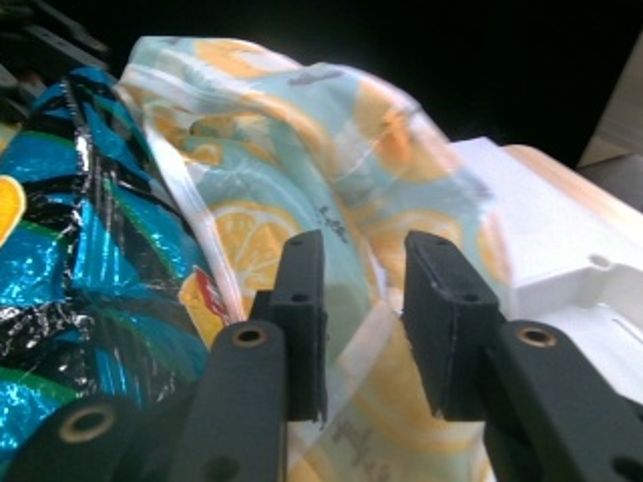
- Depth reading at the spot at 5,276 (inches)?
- I'd estimate 3.4 in.
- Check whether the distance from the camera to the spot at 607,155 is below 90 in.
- Yes
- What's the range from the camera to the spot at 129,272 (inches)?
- About 3.8 in from the camera.
